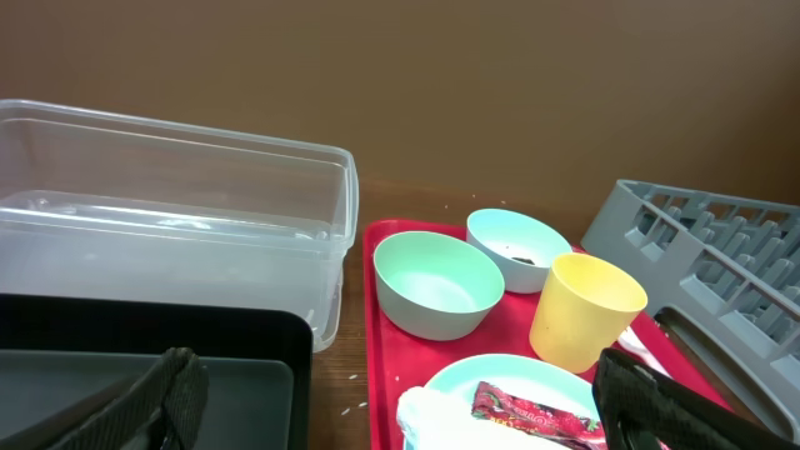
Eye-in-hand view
How much left-right adjustment before the fingers are lined up with the wrapper @ (538, 413)? (Unit: centimeters)

9.8 centimetres to the right

What's the distance from my viewpoint to the wrapper @ (538, 413)? (Unit: centimeters)

about 28.8 centimetres

